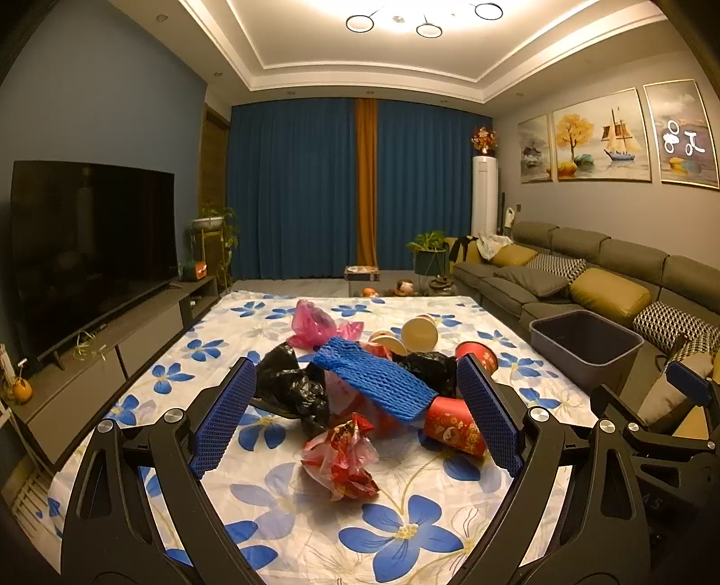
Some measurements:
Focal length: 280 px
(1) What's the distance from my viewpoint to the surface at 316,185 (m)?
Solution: 3.35 m.
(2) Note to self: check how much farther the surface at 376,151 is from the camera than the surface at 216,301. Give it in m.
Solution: 1.11 m.
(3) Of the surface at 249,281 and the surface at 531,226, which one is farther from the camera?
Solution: The surface at 249,281.
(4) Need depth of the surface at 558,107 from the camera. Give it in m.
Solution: 1.82 m.
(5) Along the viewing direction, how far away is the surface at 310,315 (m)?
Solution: 0.48 m.
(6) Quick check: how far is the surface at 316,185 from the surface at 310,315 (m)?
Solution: 3.21 m.
